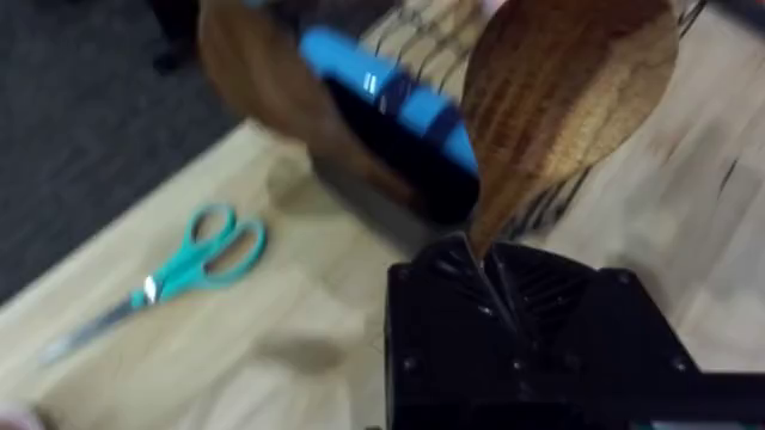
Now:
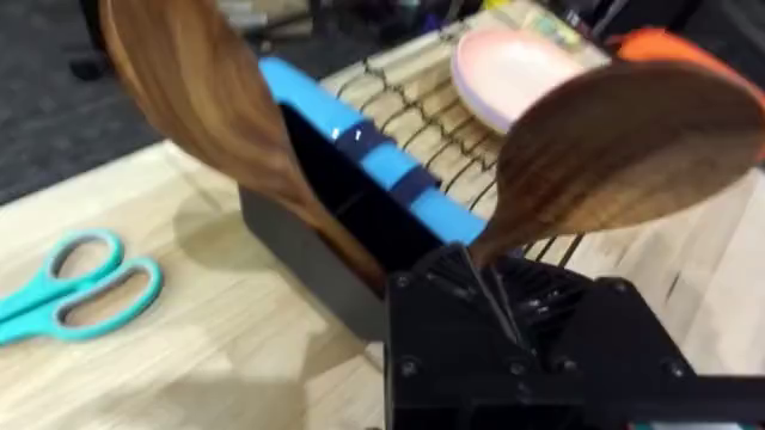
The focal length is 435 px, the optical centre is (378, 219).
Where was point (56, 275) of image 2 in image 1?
[195, 240]
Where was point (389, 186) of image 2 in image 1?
[424, 131]
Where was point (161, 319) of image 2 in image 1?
[272, 261]
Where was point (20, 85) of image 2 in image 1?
[118, 90]
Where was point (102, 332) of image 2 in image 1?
[234, 275]
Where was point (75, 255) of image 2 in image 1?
[205, 223]
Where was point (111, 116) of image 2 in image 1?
[194, 101]
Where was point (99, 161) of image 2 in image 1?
[194, 144]
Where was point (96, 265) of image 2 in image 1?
[220, 229]
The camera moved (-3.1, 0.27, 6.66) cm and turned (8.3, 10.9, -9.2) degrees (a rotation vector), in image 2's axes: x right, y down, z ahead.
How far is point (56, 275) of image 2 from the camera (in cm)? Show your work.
Match in image 1: (195, 240)
Lens distortion: small
With the camera's turn undone = (195, 240) rotated by (-8.3, -10.9, 9.2) degrees = (78, 269)
Shift in x = 78 - 56 = 22 px
Pixels from centre = 78 - 378 = -300 px
Depth = (focal length * move right - pixels from centre * move ahead) / shift = (435 * (-3.1) - (-300) * 6.66) / 22 = (-1348.5 - (-1998)) / 22 = 649.5 / 22 = 29.5 cm
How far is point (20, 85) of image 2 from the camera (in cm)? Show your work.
Match in image 1: (118, 90)
Lens distortion: small
With the camera's turn undone = (118, 90) rotated by (-8.3, -10.9, 9.2) degrees = (28, 93)
Shift in x = 28 - 20 = 8 px, too small to triangulate
Depth ~ 133.9 cm
